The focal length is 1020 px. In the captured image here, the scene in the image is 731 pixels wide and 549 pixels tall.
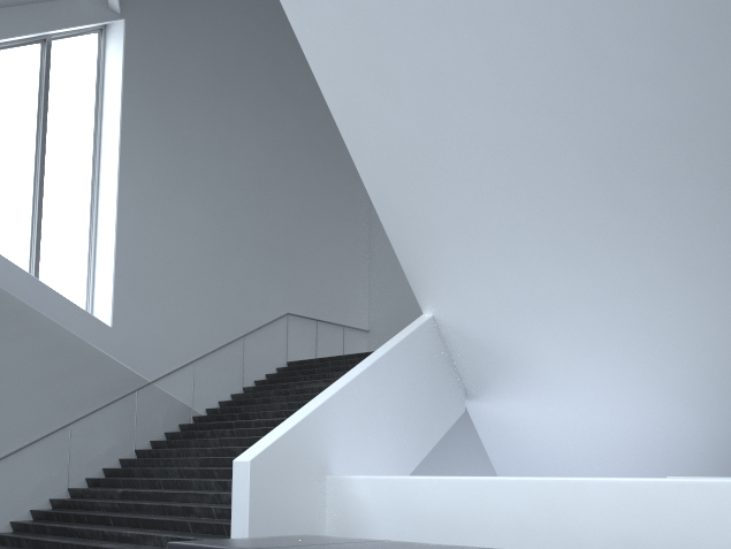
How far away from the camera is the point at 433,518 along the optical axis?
11395 millimetres

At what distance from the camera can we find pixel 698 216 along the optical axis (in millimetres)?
10949

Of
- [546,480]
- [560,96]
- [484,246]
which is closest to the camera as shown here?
[546,480]

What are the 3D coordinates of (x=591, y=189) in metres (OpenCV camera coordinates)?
(2.63, -0.99, 11.81)

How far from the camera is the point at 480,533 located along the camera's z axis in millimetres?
10835

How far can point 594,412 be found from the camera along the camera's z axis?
51.3 feet

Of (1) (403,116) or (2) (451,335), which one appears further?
(2) (451,335)

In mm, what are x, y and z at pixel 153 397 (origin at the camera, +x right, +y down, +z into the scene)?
(-3983, 2331, 19429)

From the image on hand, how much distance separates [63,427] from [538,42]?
1098cm

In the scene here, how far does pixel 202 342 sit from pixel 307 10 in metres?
9.39

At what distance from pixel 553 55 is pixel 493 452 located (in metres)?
10.5

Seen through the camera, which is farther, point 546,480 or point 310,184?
point 310,184

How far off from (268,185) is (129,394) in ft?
20.6

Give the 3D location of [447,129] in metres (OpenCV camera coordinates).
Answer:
(1.03, -1.81, 12.83)

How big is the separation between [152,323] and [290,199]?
5.41 meters

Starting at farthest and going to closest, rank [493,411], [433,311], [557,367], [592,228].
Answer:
[493,411] > [433,311] > [557,367] > [592,228]

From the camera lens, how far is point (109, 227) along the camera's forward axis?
755 inches

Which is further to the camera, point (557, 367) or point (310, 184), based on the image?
point (310, 184)

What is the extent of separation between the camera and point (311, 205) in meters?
24.4

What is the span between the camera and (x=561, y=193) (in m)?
12.2

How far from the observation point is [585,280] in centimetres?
1321

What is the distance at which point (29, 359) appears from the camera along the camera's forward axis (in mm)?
17169

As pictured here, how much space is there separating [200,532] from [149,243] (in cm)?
797
